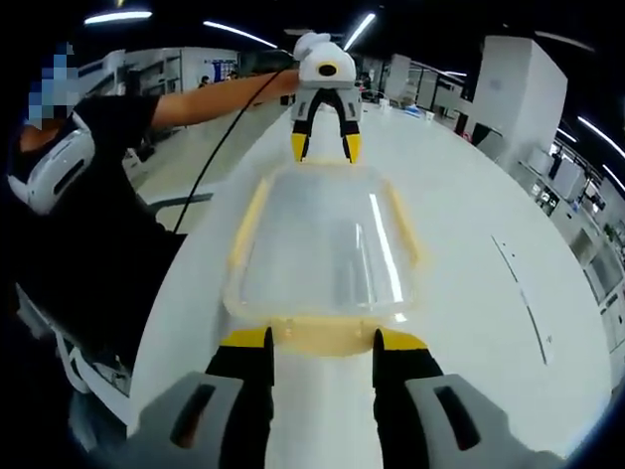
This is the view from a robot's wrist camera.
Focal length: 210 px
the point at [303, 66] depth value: 21.5 centimeters
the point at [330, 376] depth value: 16.4 centimeters
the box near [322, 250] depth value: 25.2 centimeters
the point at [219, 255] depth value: 26.3 centimeters
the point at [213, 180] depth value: 187.1 centimeters
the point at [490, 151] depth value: 110.9 centimeters
